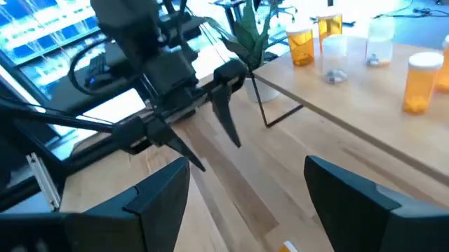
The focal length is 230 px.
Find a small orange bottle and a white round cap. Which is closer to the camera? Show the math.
Small orange bottle: pixel (424, 61), depth: about 21.8 cm
White round cap: pixel (297, 28), depth: about 37.6 cm
Compare the depths: 21.8 < 37.6
Answer: small orange bottle
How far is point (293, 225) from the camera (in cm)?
34.2
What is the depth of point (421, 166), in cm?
20.7
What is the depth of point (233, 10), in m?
2.277
